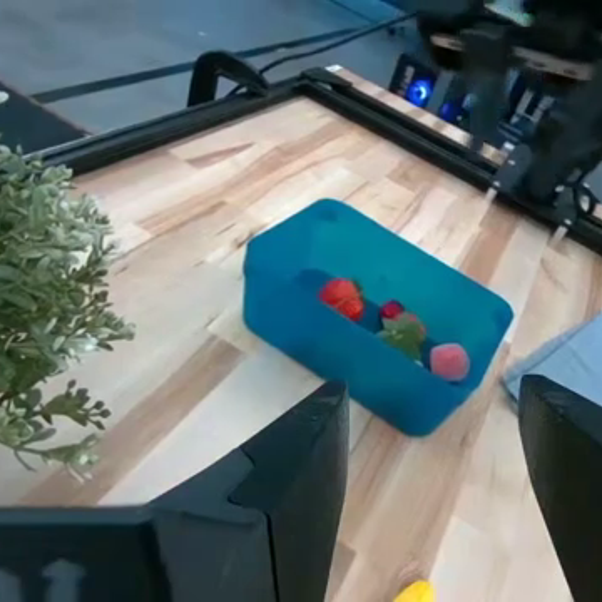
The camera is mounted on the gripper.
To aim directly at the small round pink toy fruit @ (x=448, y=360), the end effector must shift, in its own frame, down.
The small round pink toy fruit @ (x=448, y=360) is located 30 cm from the end effector's fingertips.
